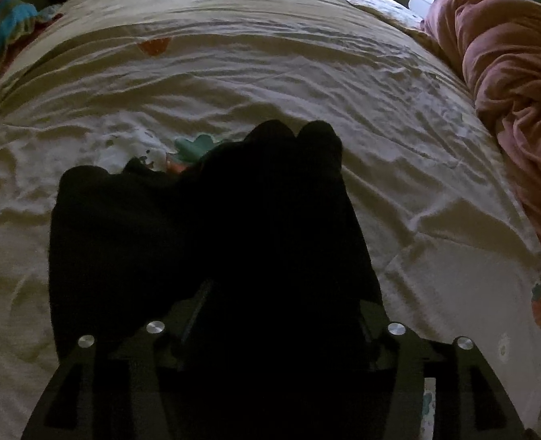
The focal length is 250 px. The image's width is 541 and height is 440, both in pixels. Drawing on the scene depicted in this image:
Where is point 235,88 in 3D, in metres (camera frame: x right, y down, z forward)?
(-0.037, -0.141, 0.237)

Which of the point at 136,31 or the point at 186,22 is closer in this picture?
the point at 136,31

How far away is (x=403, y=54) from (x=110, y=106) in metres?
0.55

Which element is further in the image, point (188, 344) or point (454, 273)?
point (454, 273)

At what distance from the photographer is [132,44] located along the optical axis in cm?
24.6

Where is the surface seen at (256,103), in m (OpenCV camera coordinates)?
(-0.015, -0.117, 0.231)

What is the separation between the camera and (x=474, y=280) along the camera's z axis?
19.1 centimetres

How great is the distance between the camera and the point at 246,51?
27.6 cm

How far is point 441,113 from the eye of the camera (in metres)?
0.31

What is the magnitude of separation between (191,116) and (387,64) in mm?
353

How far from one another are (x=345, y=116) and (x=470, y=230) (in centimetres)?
19.6

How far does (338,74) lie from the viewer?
11.35 inches

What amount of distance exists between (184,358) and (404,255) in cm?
19.3

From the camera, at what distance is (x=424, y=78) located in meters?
0.35

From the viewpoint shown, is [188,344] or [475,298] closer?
[188,344]

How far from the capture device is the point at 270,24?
33.3cm

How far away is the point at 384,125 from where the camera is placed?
25.9 centimetres

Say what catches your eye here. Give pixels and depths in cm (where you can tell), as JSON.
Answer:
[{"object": "cream bedsheet", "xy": [234, 69], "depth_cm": 25.7}, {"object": "pink blanket", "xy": [533, 116]}, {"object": "small black garment", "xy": [203, 221], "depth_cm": 15.4}]
